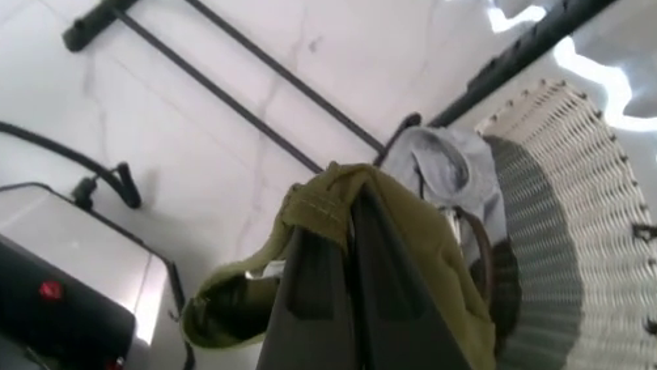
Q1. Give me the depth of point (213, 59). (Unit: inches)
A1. 39.8 inches

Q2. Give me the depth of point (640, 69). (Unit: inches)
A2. 45.5 inches

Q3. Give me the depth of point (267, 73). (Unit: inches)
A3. 40.6 inches

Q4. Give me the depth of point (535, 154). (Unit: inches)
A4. 30.4 inches

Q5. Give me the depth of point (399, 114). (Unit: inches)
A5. 42.8 inches

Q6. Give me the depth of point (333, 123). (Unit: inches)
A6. 40.9 inches

